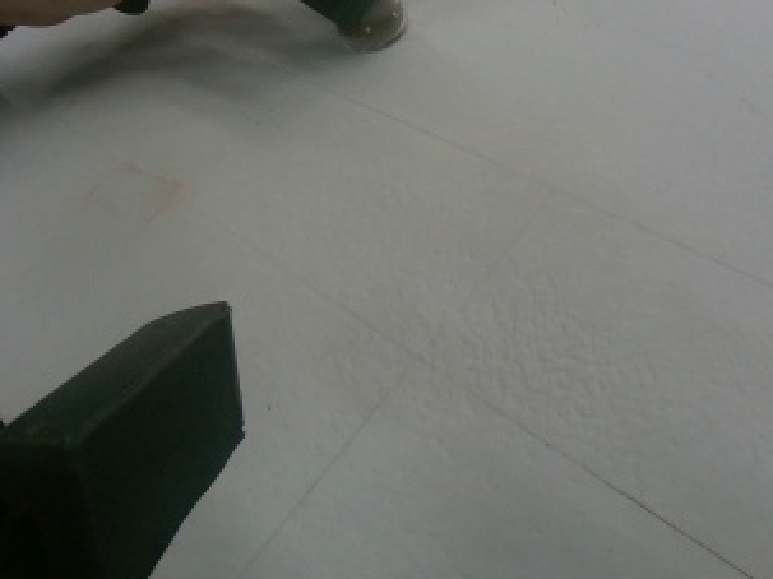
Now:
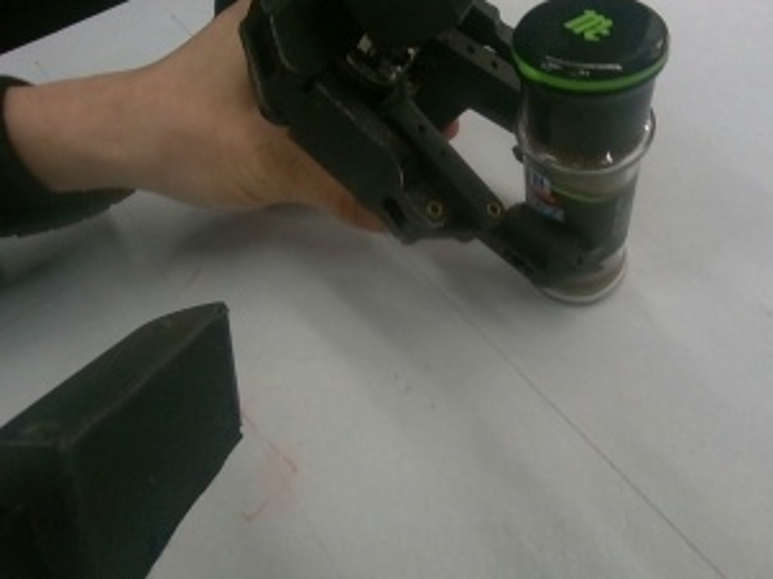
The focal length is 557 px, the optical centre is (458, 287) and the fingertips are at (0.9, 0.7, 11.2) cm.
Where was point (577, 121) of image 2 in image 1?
out of view
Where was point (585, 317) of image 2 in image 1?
[383, 55]
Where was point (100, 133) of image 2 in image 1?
out of view
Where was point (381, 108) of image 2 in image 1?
out of view
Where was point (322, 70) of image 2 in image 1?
out of view
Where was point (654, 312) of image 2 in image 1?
[432, 42]
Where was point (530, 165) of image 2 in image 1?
out of view
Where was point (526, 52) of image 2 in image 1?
out of view
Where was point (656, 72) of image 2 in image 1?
out of view
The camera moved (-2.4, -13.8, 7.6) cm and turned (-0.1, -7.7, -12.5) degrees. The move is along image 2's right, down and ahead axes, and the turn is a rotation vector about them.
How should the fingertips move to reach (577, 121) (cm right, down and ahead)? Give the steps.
In image 1: out of view, so can't triangulate
Depth ≈ 14.8 cm
Right of the camera = (x - centre x) · depth / focal length = (577 - 458) · 14.8 / 557 = 3.2 cm
Down from the camera = (y - centre y) · depth / focal length = (121 - 287) · 14.8 / 557 = -4.4 cm
Offset = (right, down, depth) - fingertips = (3.2, -4.4, 14.8) - (0.9, 0.7, 11.2) = (2.3, -5.1, 3.6) cm
Between the fingers? no
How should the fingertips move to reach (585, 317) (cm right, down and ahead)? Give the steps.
In image 1: (383, 55)
Lens distortion: small
Without the rotation = (383, 55) rotated by (0.1, 7.7, 12.5) degrees = (510, 52)
Disparity in y = 52 - 317 = -265 px
Pixels from centre = 52 - 287 = -235 px
Depth = (focal length · move down - pixels from centre · move ahead) / disparity = (557 · (-13.8) - (-235) · 7.6) / (-265) = (-7686.6 - (-1786)) / (-265) = -5900.6 / (-265) = 22.3 cm
Right of the camera = (x - centre x) · depth / focal length = (585 - 458) · 22.3 / 557 = 5.1 cm
Down from the camera = (y - centre y) · depth / focal length = (317 - 287) · 22.3 / 557 = 1.2 cm
Offset = (right, down, depth) - fingertips = (5.1, 1.2, 22.3) - (0.9, 0.7, 11.2) = (4.2, 0.5, 11.1) cm
Between the fingers? no
